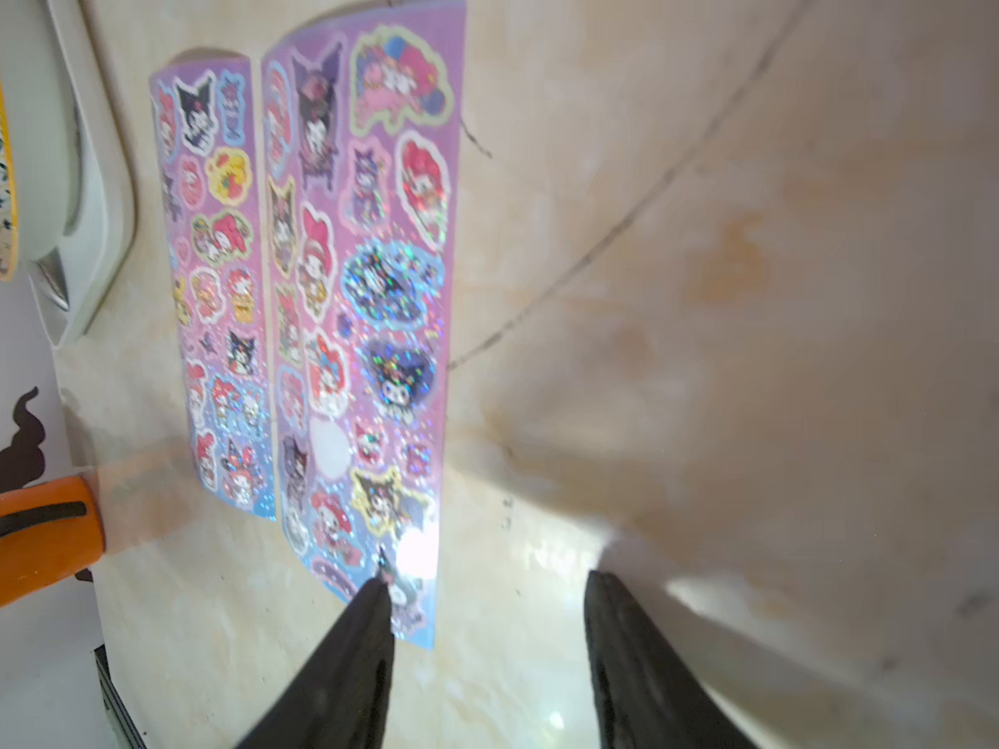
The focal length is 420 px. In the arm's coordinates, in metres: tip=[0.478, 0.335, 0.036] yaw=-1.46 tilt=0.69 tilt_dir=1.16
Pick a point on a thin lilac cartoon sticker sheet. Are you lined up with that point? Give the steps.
Thin lilac cartoon sticker sheet: at (202, 105)
Spot straight below the gripper: (524, 568)
Error right in the image ≈ -0.135 m
Error up in the image ≈ 0.129 m
Image right, in the arm's axes = (cos(yaw), sin(yaw)) = (cos(-1.46), sin(-1.46)) = (0.111, -0.994)
Image up, in the arm's axes = (-sin(yaw), cos(yaw)) = (0.994, 0.111)
Move = error right * image right + error up * image up = -0.135 * (0.111, -0.994) + 0.129 * (0.994, 0.111) = (0.113, 0.149) m
Target = tip + move = (0.478, 0.335) + (0.113, 0.149) = (0.591, 0.484) m
Distance to move = sqrt(0.113^2 + 0.149^2) = 0.187 m
Lined up (within 0.02 m)? 0.187 >= 0.02, so no
